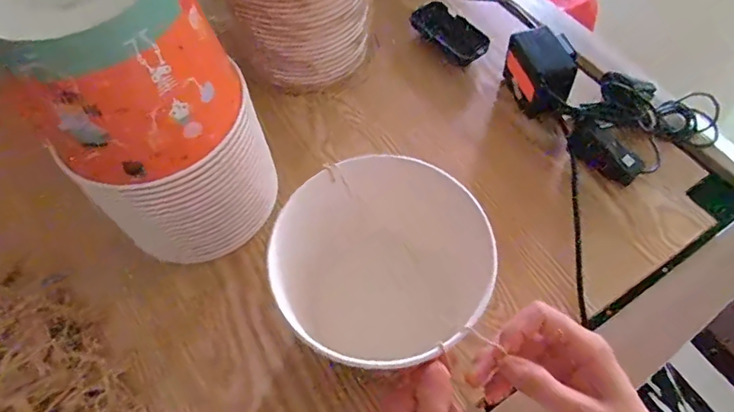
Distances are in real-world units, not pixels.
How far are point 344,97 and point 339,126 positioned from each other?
0.045 meters

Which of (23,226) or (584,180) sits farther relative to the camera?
(23,226)

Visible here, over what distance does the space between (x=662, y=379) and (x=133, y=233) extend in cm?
63.6

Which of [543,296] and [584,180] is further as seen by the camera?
[584,180]

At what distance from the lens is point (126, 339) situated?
1.543ft

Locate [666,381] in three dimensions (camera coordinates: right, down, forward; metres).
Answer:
(0.369, 0.216, 0.622)

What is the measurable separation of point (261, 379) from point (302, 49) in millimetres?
363

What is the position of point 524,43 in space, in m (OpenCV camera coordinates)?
(0.181, -0.187, 0.566)

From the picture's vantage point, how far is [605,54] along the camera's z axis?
68.3cm

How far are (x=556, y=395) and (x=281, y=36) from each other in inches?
18.15

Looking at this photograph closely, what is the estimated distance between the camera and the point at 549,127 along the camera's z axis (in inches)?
22.07

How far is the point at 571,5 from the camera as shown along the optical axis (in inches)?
40.20

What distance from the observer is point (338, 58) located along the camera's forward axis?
23.74 inches

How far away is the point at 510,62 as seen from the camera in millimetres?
589

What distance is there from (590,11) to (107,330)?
1016 millimetres

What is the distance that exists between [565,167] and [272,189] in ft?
1.036

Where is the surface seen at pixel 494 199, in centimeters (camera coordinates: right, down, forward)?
(13.8, -0.8, 54.0)

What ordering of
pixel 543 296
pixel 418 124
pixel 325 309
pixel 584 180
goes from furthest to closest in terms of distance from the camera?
pixel 418 124
pixel 584 180
pixel 543 296
pixel 325 309

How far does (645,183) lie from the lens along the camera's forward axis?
538 millimetres

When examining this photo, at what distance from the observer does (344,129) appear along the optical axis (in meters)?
0.594

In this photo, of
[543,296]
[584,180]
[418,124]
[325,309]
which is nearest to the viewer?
[325,309]

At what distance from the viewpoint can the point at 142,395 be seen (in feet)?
1.445

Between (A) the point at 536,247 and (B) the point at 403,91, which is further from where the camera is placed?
(B) the point at 403,91
